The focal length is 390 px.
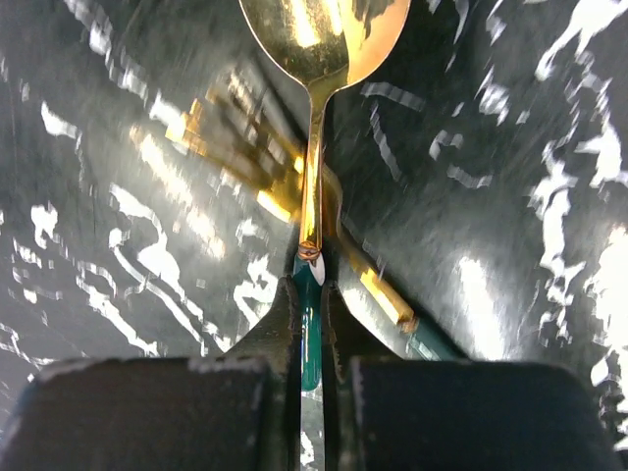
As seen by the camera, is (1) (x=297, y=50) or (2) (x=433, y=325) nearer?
(1) (x=297, y=50)

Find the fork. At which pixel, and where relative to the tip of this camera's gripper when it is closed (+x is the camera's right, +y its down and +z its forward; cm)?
[231, 137], offset (-2.5, -5.1, -2.9)

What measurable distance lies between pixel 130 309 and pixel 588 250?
18.9cm

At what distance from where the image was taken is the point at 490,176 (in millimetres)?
117

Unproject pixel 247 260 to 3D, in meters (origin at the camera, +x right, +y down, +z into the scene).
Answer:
(-0.028, 0.008, 0.151)

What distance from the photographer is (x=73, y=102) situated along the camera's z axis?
12.0cm

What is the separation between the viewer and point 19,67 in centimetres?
11.5

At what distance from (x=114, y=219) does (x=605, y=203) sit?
0.557 ft

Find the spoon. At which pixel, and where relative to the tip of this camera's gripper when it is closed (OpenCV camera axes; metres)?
[324, 39], offset (0.003, -0.069, -0.054)

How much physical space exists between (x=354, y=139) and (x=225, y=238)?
63 millimetres

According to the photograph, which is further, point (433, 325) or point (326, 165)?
point (433, 325)

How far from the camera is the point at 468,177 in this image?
11.8cm

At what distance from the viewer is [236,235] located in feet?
0.472

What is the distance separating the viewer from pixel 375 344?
0.086m

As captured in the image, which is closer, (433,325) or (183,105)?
(183,105)

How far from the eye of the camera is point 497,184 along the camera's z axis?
118mm

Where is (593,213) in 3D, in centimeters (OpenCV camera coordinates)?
(8.7, -0.8, 11.9)

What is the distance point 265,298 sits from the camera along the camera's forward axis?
163mm

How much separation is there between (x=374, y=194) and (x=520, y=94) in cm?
4.9
